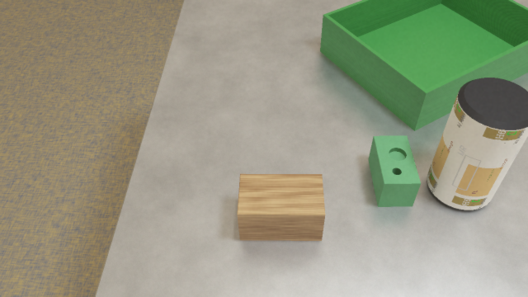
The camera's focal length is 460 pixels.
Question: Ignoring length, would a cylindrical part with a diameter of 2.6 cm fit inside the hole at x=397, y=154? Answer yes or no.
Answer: No.

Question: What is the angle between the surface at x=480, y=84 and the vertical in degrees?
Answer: 90°.

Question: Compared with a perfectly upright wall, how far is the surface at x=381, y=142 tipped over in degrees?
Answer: 90°.

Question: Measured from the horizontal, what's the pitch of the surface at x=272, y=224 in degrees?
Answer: 90°.

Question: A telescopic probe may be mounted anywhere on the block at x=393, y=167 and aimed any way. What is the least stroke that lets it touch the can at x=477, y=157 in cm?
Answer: 2.0 cm.

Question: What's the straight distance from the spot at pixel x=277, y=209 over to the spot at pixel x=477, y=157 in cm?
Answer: 18.1 cm.

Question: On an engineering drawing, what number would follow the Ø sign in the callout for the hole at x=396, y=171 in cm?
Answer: 0.9 cm.

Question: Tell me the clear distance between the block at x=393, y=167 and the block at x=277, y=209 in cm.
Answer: 5.9 cm.

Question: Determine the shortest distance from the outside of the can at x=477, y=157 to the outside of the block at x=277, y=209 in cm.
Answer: 11.5 cm.

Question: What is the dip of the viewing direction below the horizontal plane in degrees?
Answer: 47°.

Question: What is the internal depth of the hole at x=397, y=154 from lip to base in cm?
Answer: 0.6 cm.

